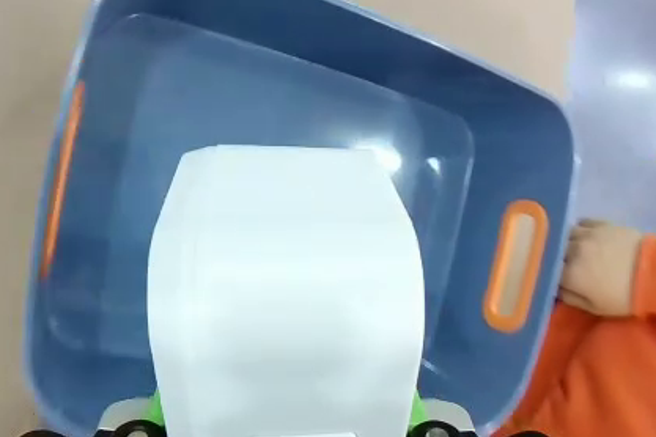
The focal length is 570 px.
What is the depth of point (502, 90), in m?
0.299
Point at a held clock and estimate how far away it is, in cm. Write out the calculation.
Position in the image: (285, 310)
Endpoints: (151, 356), (419, 356)
Apparent span = 419 − 151 = 268 px
Real span ≈ 4.4 cm
Distance from the camera = focal length × real span / apparent span = 570 × 4.4 / 268 = 9.4 cm
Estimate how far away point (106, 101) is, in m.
0.285
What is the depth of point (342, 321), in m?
0.087
